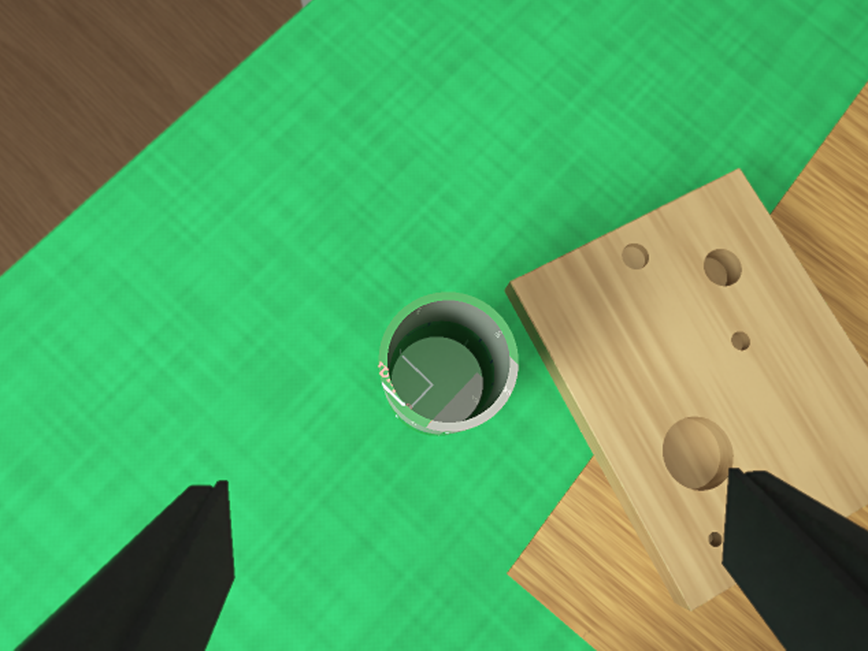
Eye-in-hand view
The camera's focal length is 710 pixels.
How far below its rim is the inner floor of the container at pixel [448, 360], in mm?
64mm
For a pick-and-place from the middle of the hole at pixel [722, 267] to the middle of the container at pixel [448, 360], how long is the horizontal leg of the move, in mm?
119mm
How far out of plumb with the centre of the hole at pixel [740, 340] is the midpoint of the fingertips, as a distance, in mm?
128mm
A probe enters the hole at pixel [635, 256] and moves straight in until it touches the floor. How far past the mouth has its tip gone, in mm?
5mm
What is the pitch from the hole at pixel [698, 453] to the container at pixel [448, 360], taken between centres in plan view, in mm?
98mm
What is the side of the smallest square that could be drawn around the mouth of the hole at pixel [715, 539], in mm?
5mm
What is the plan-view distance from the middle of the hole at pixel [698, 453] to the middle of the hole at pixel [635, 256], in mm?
77mm
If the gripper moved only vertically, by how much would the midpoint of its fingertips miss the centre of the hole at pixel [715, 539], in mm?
101mm
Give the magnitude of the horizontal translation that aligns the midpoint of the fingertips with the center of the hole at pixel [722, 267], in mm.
139mm
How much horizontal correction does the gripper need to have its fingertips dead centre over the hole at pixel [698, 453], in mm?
97mm
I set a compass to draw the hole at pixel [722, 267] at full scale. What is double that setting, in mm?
15mm
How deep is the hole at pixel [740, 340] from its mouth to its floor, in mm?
6mm
